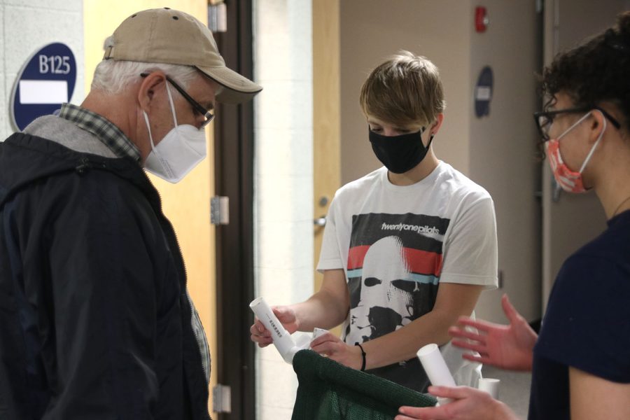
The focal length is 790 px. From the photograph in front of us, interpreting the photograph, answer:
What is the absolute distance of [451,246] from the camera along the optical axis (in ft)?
5.89

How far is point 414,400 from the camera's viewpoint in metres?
1.29

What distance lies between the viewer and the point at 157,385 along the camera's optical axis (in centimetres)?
128

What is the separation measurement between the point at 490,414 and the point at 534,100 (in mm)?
4627

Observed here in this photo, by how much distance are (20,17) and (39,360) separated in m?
1.35

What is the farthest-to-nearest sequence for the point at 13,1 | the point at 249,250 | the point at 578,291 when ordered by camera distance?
the point at 249,250, the point at 13,1, the point at 578,291

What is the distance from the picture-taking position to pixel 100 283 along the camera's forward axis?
1.20 metres

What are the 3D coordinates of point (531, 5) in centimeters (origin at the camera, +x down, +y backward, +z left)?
(-140, -538, -148)

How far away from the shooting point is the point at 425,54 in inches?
187

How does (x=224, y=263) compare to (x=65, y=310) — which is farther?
(x=224, y=263)

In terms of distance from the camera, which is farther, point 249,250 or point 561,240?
point 561,240

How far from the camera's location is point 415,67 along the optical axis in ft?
6.13

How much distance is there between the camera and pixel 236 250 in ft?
11.5

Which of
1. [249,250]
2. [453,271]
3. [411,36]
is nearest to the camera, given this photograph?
[453,271]

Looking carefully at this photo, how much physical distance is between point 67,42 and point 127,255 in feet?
4.60

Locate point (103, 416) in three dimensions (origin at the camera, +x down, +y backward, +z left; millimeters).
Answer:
(312, -1188, 319)

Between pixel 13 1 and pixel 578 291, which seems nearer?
pixel 578 291

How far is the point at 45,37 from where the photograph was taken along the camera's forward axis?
2350mm

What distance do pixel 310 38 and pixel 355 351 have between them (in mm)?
2051

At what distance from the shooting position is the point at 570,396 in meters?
1.09

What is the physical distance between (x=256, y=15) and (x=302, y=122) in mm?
505

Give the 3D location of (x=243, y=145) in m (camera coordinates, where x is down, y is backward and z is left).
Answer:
(-0.28, -3.44, 0.31)

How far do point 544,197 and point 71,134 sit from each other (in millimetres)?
4273
